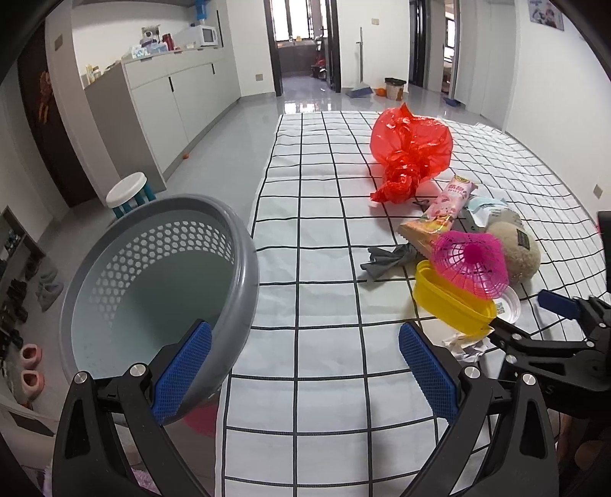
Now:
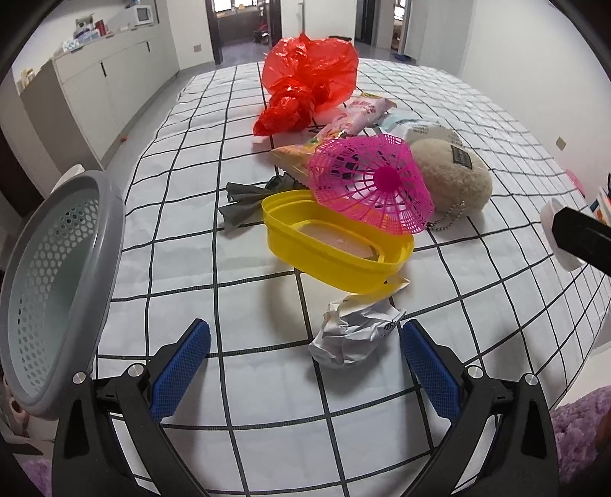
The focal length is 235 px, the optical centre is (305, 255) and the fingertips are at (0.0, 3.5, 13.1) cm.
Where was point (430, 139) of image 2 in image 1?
[502, 223]
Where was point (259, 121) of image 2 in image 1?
[382, 191]
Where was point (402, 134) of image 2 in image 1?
[485, 218]
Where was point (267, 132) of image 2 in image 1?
[383, 200]
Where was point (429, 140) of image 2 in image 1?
[502, 223]
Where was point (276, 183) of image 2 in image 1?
[403, 250]
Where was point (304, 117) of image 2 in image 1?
[412, 191]
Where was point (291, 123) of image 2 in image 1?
[405, 197]
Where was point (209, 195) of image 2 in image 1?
[342, 249]
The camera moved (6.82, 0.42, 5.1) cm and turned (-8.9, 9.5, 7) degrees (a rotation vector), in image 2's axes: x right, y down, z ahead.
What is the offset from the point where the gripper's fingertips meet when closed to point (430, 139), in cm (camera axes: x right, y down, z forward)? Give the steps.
Same point in image 1: (502, 223)
Lens distortion: too large to triangulate
Depth by eye: about 14.3 cm
Right of the camera: about 9.4 cm
Down from the camera: about -8.8 cm
From the fingertips = (right, down, depth) - fingertips = (9.4, -8.8, 14.3) - (0.0, 3.5, 13.1) = (9.4, -12.3, 1.2) cm
Would closing now pinch that exact spot? no
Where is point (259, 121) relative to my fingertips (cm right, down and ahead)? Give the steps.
Same point in image 1: (382, 191)
Lens distortion: too large to triangulate
Depth by eye: about 17.0 cm
Right of the camera: about -3.9 cm
Down from the camera: about -11.3 cm
From the fingertips = (right, down, depth) - fingertips = (-3.9, -11.3, 17.0) - (0.0, 3.5, 13.1) = (-3.9, -14.8, 3.9) cm
Would closing now pinch that exact spot? no
